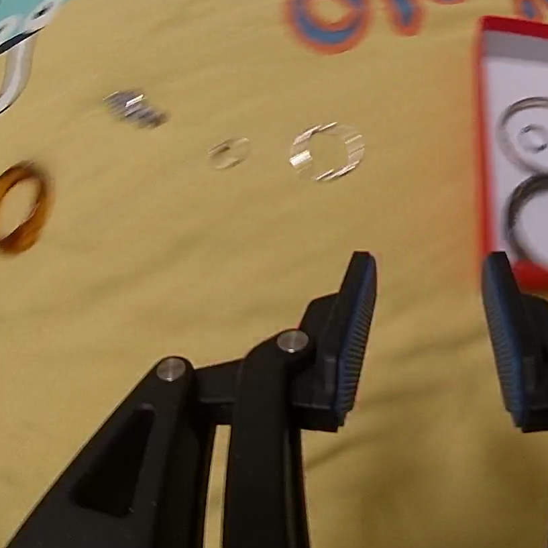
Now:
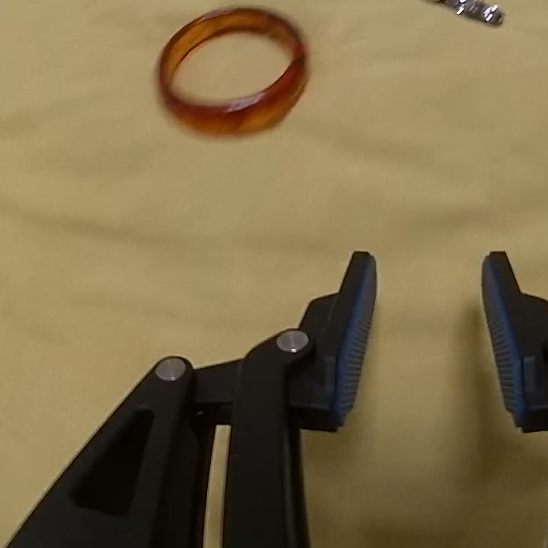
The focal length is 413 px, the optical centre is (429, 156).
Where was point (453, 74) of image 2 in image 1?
[115, 181]
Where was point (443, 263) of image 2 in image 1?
[101, 314]
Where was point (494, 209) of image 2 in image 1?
[127, 275]
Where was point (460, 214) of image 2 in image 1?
[109, 282]
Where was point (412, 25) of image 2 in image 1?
[99, 149]
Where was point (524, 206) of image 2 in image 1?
[144, 270]
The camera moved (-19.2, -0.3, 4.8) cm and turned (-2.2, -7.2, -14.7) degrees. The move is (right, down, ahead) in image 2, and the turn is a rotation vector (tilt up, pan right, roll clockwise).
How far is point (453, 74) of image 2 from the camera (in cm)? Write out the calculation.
Same point in image 1: (115, 181)
Lens distortion: too large to triangulate
Estimated depth ≈ 19.6 cm
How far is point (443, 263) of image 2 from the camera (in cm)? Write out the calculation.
Same point in image 1: (101, 314)
Lens distortion: too large to triangulate
Estimated depth ≈ 15.0 cm
